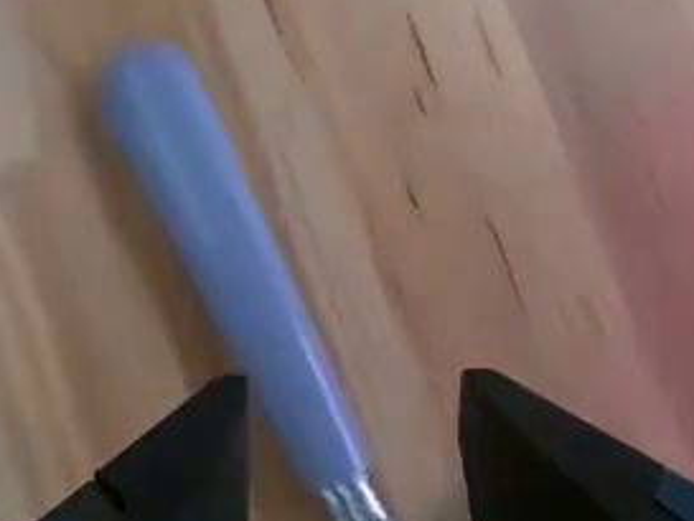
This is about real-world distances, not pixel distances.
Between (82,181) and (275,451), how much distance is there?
0.199ft

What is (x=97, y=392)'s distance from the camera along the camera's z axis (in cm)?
14.5

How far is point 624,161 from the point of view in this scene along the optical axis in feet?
0.564

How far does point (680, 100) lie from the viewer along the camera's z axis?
176 mm

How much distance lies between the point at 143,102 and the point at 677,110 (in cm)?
10.8

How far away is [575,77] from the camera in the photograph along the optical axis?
0.560 ft

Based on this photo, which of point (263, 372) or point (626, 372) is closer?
point (263, 372)

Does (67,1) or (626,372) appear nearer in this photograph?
(67,1)

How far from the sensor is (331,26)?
0.160 m

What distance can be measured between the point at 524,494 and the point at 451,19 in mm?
108

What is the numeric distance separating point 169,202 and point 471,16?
71 mm

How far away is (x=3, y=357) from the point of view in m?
0.141

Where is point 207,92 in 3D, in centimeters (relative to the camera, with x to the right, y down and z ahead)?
(-2.6, -3.1, 15.3)

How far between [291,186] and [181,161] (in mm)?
21

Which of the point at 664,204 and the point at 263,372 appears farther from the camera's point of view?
the point at 664,204

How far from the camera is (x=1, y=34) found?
14.5cm

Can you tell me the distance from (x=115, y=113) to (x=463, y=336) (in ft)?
0.255

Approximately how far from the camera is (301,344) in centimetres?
15.0

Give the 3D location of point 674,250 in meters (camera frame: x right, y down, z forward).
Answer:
(0.066, -0.002, 0.173)

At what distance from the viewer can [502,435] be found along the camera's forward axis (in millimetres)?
89

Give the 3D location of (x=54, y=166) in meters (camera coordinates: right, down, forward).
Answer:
(-0.053, -0.017, 0.146)
